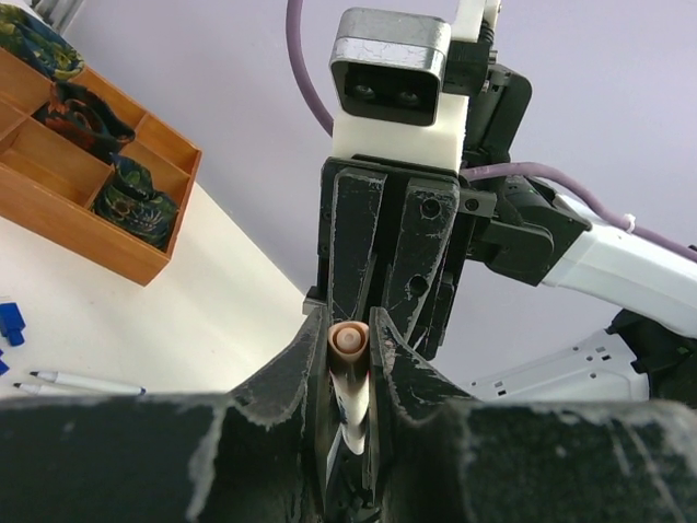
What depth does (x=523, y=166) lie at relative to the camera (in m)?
0.261

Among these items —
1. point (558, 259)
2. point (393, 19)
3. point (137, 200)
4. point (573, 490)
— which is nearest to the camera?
point (573, 490)

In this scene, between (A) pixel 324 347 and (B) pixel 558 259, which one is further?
(B) pixel 558 259

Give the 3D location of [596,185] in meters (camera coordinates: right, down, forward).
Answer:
(0.376, -0.115, 0.634)

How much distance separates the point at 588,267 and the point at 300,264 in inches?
20.79

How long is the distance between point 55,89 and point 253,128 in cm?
30.3

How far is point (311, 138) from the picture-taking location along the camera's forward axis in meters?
0.683

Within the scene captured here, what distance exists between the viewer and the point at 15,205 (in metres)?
0.380

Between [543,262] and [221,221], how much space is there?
501 mm

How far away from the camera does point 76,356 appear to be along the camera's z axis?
0.358 metres

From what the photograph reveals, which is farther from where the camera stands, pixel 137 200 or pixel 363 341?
pixel 137 200

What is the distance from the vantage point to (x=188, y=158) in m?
0.623

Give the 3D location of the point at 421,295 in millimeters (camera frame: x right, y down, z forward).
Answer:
(31, 14, 179)

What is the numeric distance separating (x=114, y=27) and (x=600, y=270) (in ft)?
2.528

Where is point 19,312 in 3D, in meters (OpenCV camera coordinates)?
(-0.256, 0.040, 0.333)

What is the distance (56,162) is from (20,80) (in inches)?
4.16

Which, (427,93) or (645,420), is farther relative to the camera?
(427,93)

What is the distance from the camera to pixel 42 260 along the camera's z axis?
388 mm

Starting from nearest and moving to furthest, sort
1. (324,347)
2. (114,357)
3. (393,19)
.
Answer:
(324,347) < (393,19) < (114,357)

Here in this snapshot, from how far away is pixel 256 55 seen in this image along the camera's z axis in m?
0.654

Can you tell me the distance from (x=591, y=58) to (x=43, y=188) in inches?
26.43

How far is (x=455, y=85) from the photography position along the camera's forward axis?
165 millimetres

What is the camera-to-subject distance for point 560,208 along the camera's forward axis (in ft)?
0.926
